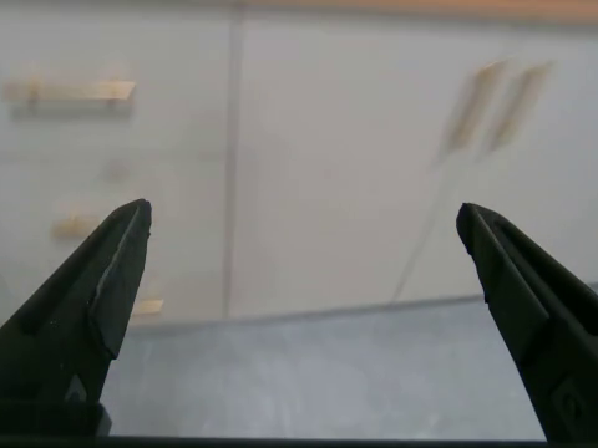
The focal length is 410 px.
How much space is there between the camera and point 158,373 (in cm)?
88.8

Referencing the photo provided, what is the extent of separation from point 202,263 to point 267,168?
245 millimetres

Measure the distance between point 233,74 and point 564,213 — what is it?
86.1cm

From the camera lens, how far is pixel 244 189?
68.1 cm

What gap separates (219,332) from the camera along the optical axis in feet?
3.180

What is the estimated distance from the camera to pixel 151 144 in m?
0.575

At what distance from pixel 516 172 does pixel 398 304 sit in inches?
17.46

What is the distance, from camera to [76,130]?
530mm

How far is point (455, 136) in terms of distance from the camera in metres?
0.721

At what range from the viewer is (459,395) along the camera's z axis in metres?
0.980

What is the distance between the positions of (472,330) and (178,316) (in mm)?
744

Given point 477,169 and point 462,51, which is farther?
point 477,169

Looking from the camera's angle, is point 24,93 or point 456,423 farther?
point 456,423

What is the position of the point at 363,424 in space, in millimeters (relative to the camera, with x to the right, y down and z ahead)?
(139, 441, 902)

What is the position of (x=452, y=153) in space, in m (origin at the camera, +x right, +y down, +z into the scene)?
(0.275, -0.127, 0.749)

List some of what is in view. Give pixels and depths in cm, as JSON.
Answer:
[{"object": "drawers", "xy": [67, 93], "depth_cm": 49.5}]

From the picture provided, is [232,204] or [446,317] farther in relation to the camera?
[446,317]

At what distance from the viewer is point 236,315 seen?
3.106 ft
